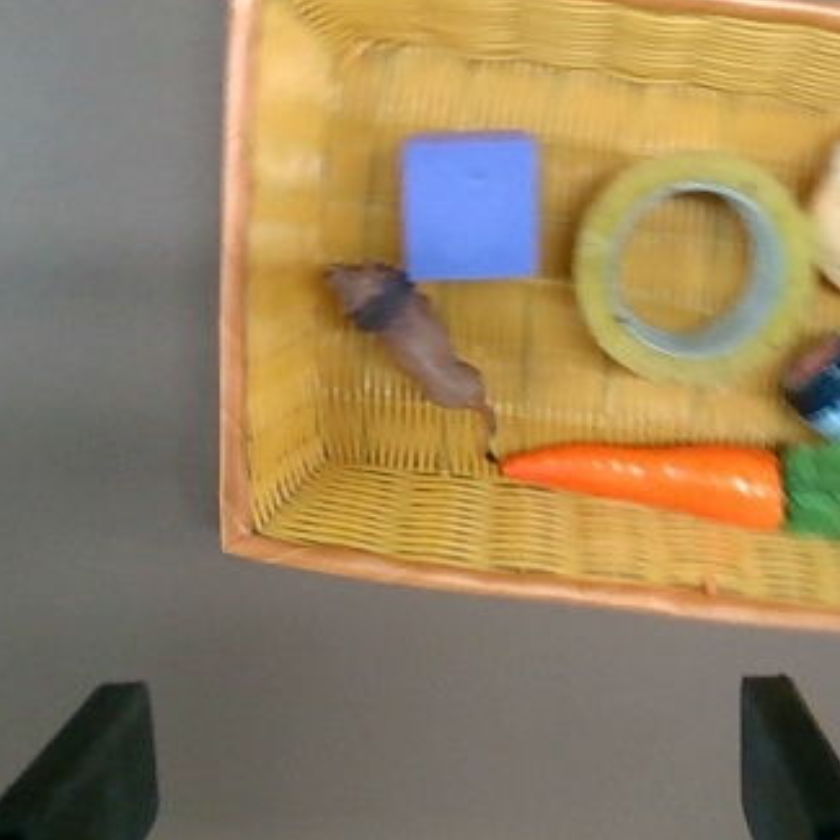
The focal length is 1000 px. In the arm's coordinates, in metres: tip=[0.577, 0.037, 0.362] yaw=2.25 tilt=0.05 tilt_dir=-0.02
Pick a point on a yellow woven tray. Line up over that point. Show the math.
Yellow woven tray: at (363, 47)
Spot straight below the gripper: (511, 336)
Error right in the picture ≈ -0.070 m
Error up in the picture ≈ 0.146 m
Picture right, in the arm's axes = (cos(yaw), sin(yaw)) = (cos(2.25), sin(2.25)) = (-0.628, 0.778)
Picture up, in the arm's axes = (-sin(yaw), cos(yaw)) = (-0.778, -0.628)
Move = error right × picture right + error up × picture up = -0.070 × (-0.628, 0.778) + 0.146 × (-0.778, -0.628) = (-0.070, -0.146) m
Target = tip + move = (0.577, 0.037) + (-0.070, -0.146) = (0.507, -0.109) m
Distance to move = √((-0.070)² + (-0.146)²) = 0.162 m
Lined up already (within 0.02 m)? 0.162 ≥ 0.02, so no
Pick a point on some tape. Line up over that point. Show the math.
Tape: at (719, 352)
Spot straight below the gripper: (511, 336)
Error right in the picture ≈ 0.104 m
Error up in the picture ≈ -0.005 m
Picture right, in the arm's axes = (cos(yaw), sin(yaw)) = (cos(2.25), sin(2.25)) = (-0.628, 0.778)
Picture up, in the arm's axes = (-sin(yaw), cos(yaw)) = (-0.778, -0.628)
Move = error right × picture right + error up × picture up = 0.104 × (-0.628, 0.778) + (-0.005) × (-0.778, -0.628) = (-0.061, 0.084) m
Target = tip + move = (0.577, 0.037) + (-0.061, 0.084) = (0.516, 0.121) m
Distance to move = √((-0.061)² + 0.084²) = 0.104 m
Lined up already (within 0.02 m)? 0.104 ≥ 0.02, so no
